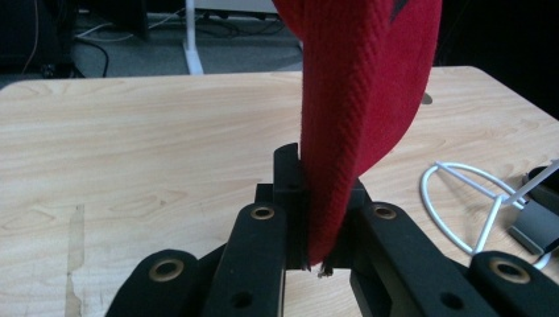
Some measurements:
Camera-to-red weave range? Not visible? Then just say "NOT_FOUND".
6.2 centimeters
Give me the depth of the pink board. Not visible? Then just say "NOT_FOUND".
NOT_FOUND
